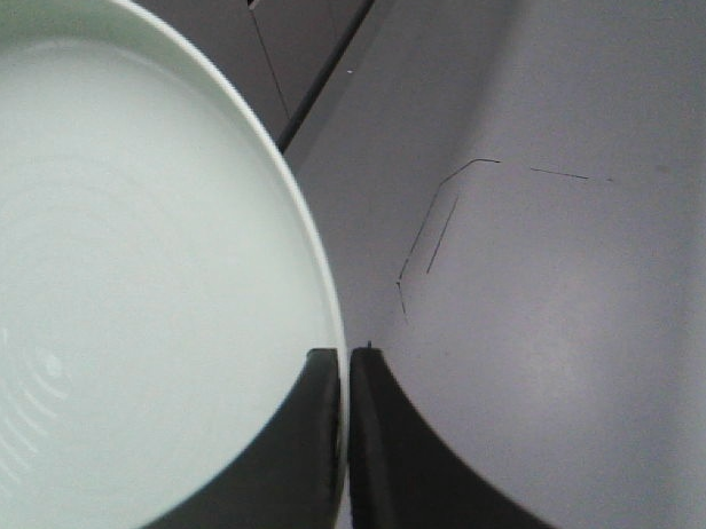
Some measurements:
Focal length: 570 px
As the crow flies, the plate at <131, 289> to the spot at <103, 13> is 69 mm.
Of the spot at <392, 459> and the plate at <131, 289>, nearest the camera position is the spot at <392, 459>.
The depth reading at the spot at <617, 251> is 1304 mm.
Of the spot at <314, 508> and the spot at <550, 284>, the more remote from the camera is the spot at <550, 284>.
